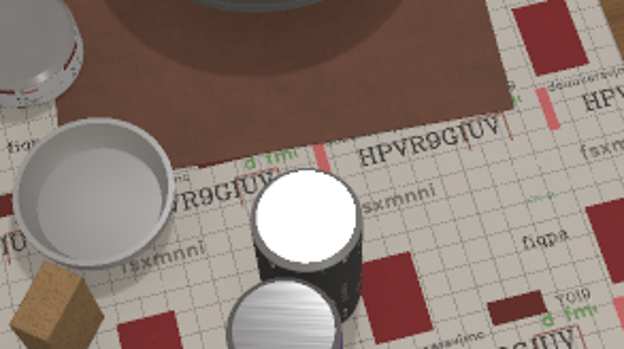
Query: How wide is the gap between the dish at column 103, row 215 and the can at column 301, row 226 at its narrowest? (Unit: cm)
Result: 7.0 centimeters.
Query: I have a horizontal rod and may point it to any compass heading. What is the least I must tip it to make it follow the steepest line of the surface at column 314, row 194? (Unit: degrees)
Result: 0 deg.
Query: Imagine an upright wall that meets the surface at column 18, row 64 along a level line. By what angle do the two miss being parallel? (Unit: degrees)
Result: 90 deg.
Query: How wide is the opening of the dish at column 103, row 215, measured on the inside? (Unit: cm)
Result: 10.1 centimeters.
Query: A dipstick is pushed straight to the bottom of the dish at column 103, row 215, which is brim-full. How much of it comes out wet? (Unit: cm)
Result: 2.3 centimeters.
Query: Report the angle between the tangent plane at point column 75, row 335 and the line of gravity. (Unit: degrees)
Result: 0 deg.
